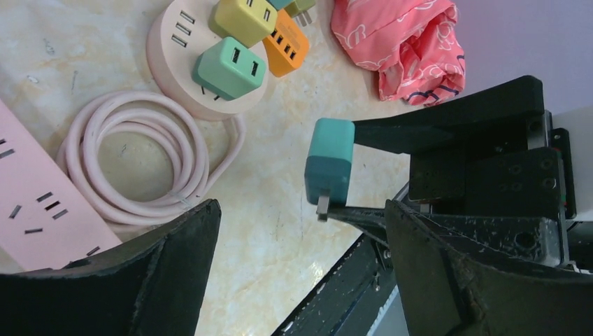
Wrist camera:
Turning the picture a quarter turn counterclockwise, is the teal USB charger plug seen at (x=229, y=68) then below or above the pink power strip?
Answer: above
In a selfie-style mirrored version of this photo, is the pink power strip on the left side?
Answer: no
